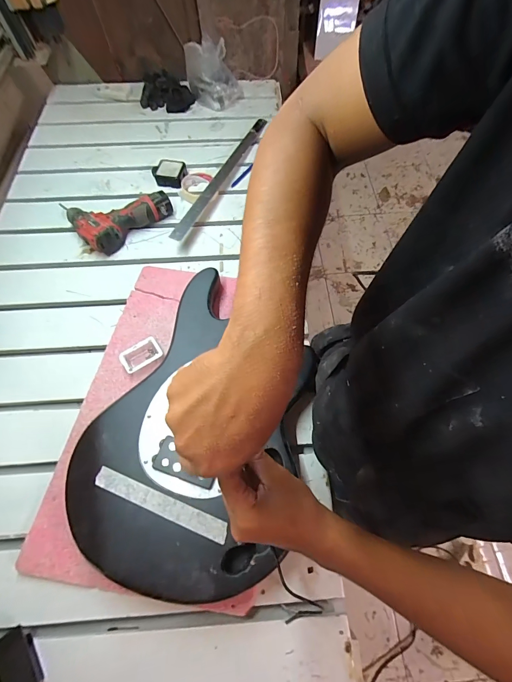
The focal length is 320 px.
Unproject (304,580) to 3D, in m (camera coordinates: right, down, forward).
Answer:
(0.069, 0.336, 0.448)

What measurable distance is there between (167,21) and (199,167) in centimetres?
193.6

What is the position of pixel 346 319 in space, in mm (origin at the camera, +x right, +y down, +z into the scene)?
(451, -106, 1584)

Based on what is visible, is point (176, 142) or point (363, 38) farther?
point (176, 142)

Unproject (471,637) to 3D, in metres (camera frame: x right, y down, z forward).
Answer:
(0.182, 0.249, 0.261)

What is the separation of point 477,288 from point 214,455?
8.51 inches

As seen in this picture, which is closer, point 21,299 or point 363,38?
point 363,38

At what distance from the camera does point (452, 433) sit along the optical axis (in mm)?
272

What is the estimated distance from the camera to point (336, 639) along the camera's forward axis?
1.372 feet

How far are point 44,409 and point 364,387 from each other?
0.535 metres

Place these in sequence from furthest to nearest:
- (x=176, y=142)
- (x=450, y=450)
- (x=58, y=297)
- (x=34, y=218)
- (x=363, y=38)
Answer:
(x=176, y=142)
(x=34, y=218)
(x=58, y=297)
(x=450, y=450)
(x=363, y=38)

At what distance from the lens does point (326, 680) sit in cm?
40.2

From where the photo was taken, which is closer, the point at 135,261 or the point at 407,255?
the point at 407,255

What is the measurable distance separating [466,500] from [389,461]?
0.246ft

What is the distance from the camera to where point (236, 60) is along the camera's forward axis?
6.484ft

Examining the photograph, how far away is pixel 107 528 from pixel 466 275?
50.5cm

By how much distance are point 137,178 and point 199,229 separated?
0.248 m

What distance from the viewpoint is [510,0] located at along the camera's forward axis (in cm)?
17.2

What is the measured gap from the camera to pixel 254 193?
0.879 ft

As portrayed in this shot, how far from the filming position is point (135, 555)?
1.390 feet

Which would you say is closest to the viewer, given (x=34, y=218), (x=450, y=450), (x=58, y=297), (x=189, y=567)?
(x=450, y=450)

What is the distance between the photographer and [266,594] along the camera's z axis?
0.444 m

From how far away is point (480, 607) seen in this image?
26.3 cm
